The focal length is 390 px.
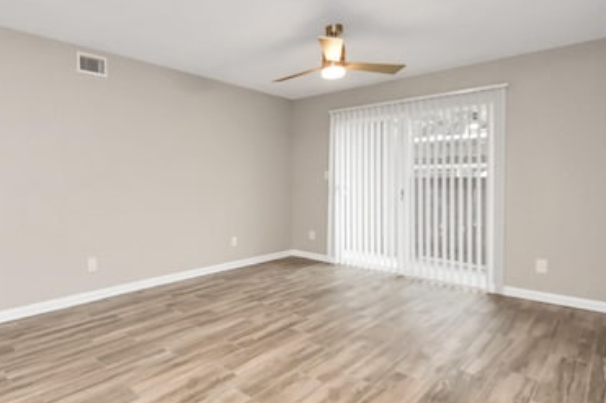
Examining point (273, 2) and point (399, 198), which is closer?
point (273, 2)

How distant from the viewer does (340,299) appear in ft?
13.9

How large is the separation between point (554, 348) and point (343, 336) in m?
1.48

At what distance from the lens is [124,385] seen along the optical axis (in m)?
2.24

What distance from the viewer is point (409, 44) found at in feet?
13.2

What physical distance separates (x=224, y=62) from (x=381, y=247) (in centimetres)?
316

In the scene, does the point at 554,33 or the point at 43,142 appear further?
the point at 554,33

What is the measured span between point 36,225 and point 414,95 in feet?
14.7

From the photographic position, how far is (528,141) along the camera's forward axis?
4583 mm

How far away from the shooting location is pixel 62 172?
3.39 metres

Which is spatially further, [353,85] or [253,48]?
[353,85]

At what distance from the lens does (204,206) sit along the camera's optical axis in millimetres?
4944

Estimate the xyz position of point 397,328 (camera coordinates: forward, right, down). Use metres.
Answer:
(3.52, 0.71, 1.03)

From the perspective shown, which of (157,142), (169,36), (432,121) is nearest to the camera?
(169,36)

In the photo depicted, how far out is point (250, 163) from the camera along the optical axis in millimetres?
5636

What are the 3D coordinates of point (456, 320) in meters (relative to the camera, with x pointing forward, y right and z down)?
(3.82, 1.25, 1.02)

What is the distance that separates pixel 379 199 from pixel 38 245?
13.5 ft

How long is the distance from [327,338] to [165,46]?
10.0 ft

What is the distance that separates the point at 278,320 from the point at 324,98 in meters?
3.61

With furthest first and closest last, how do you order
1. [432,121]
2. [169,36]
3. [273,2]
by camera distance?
[432,121]
[169,36]
[273,2]

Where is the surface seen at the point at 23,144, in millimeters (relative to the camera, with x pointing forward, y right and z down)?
(3077, -2519, -510)

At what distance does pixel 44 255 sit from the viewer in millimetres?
3284

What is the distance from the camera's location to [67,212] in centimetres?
345
